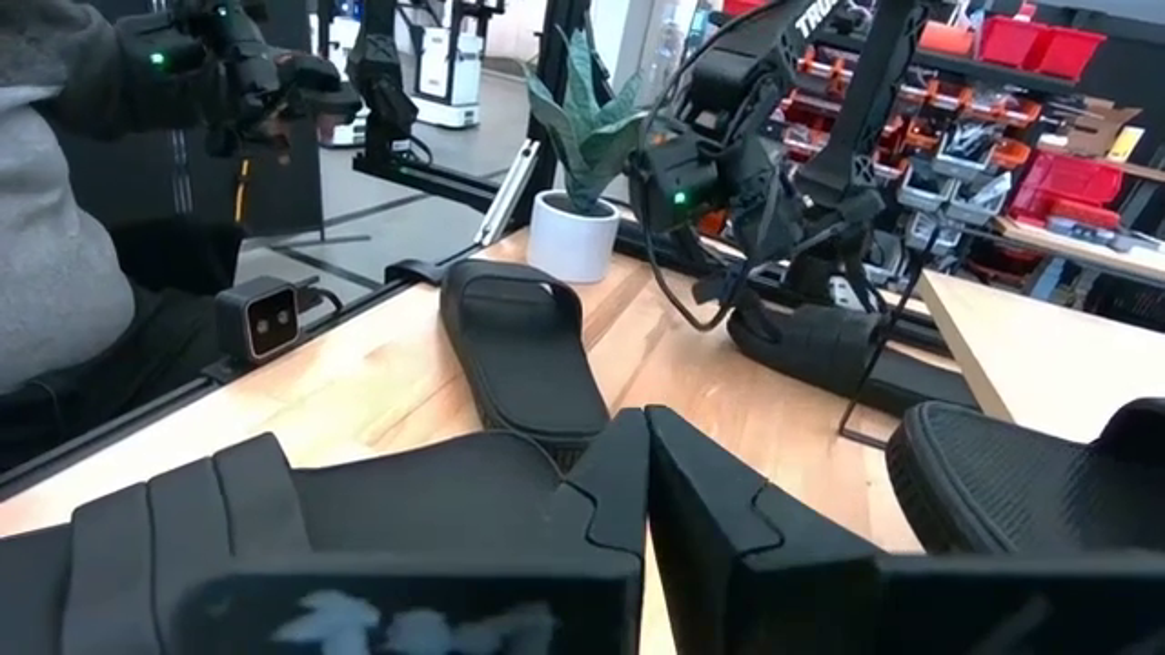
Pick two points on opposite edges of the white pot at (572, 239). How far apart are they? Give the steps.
Actual size ≈ 8.9 cm
Opposite edges: (530, 228), (612, 247)
Size in pixels = sqrt((612 - 530)^2 + (247 - 228)^2) = 84 px
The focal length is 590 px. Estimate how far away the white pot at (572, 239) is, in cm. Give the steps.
Distance from the camera = focal length * actual size / size in pixels = 590 * 8.9 / 84 = 62.5 cm
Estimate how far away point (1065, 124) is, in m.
1.800
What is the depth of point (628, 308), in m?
0.602
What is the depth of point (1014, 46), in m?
1.674
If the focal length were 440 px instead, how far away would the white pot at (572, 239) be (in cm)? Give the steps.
Distance from the camera = focal length * actual size / size in pixels = 440 * 8.9 / 84 = 46.6 cm
